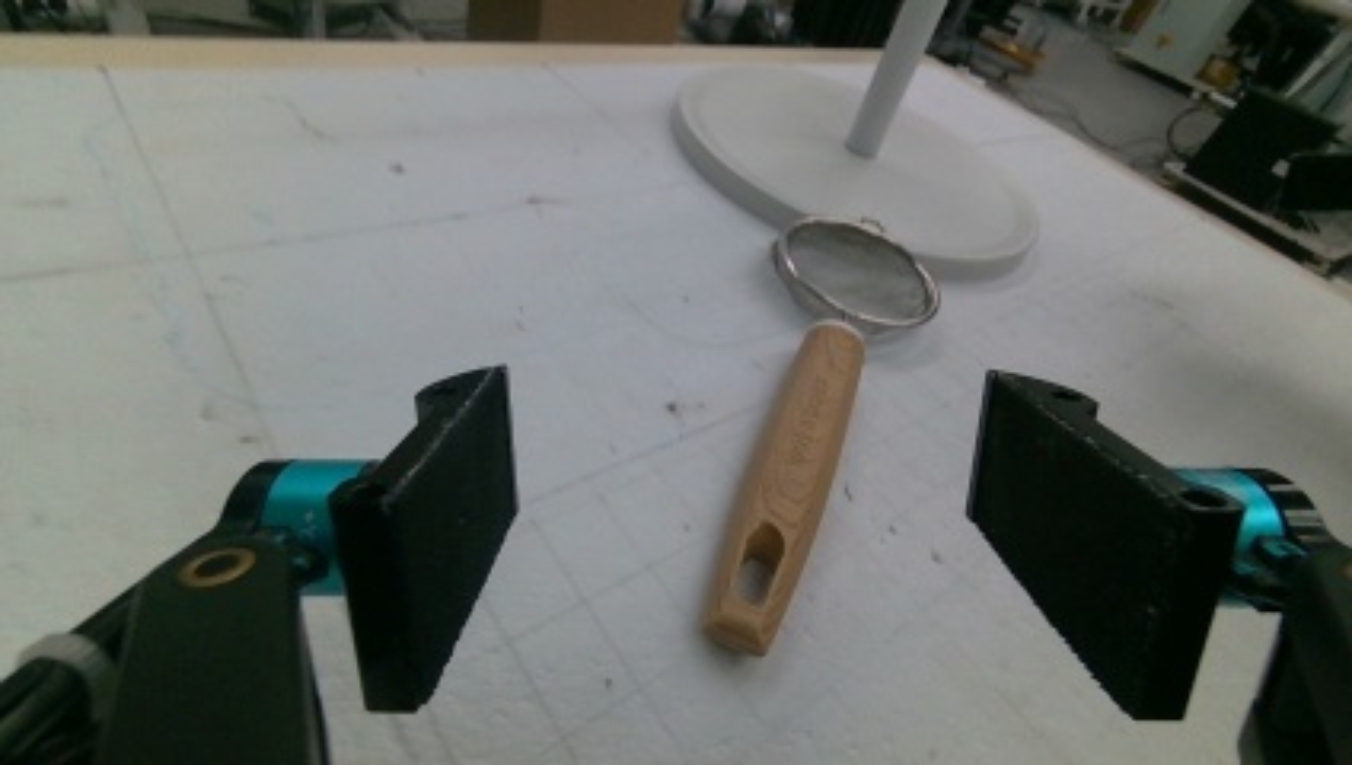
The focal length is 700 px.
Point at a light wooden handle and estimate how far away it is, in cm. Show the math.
Location: (798, 457)
Endpoints: (746, 472), (828, 501)
Apparent size = sqrt((828 - 746)^2 + (501 - 472)^2) = 87 px
Physical size: about 2.3 cm
Distance = focal length * physical size / apparent size = 700 * 2.3 / 87 = 18.5 cm
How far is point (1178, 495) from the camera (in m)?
0.067
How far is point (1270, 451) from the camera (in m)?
0.293
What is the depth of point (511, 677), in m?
0.148
